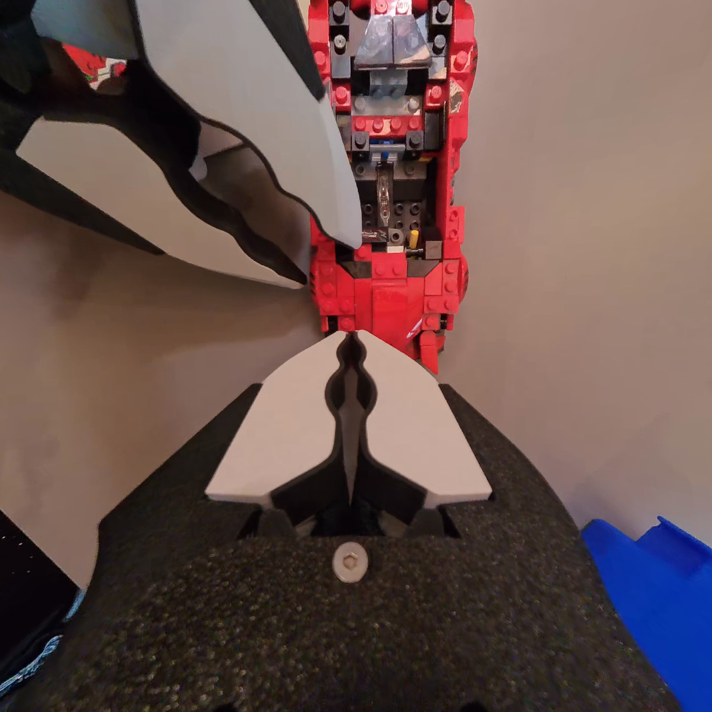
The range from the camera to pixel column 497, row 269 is 16.0 cm.
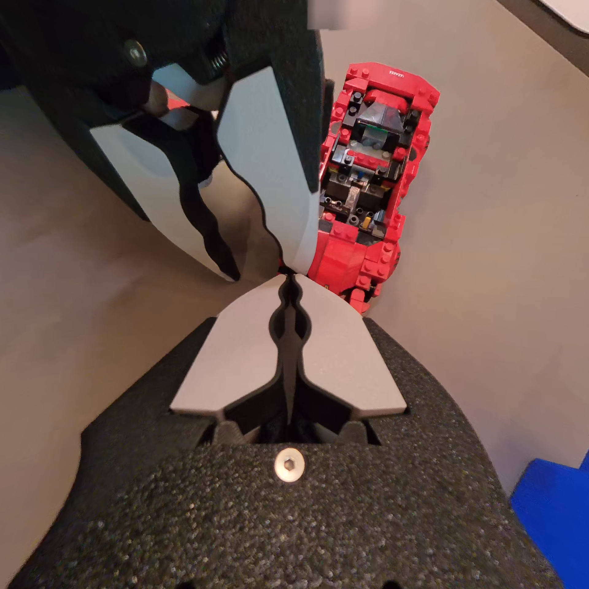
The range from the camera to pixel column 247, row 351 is 8.1 cm.
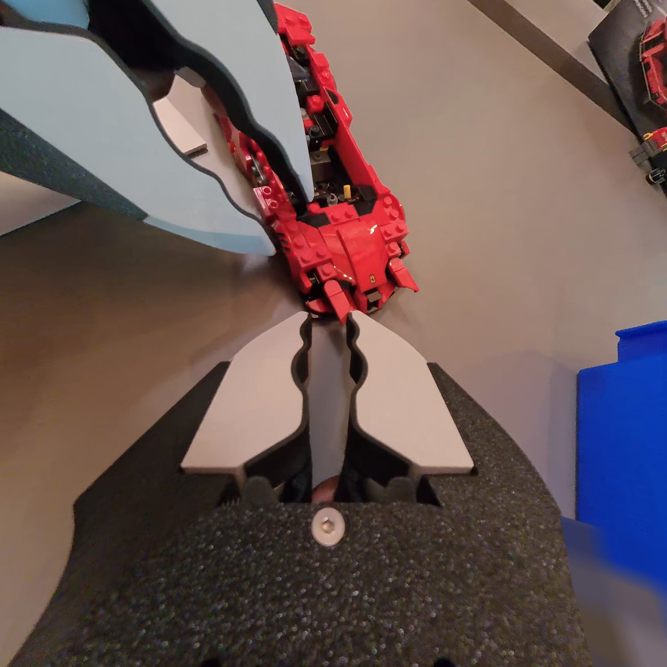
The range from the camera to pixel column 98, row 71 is 6.9 cm.
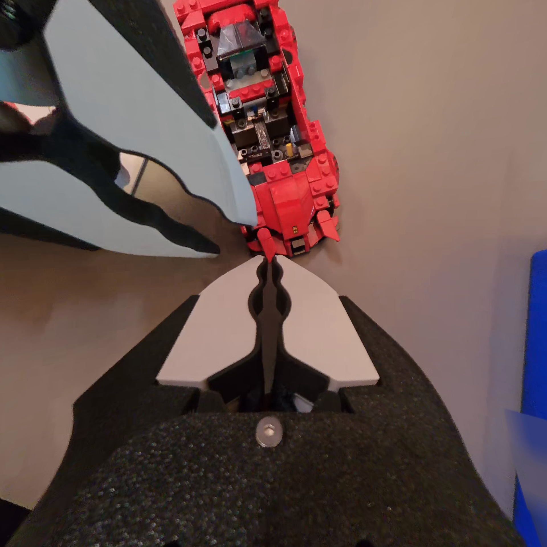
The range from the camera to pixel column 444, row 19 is 16.7 cm.
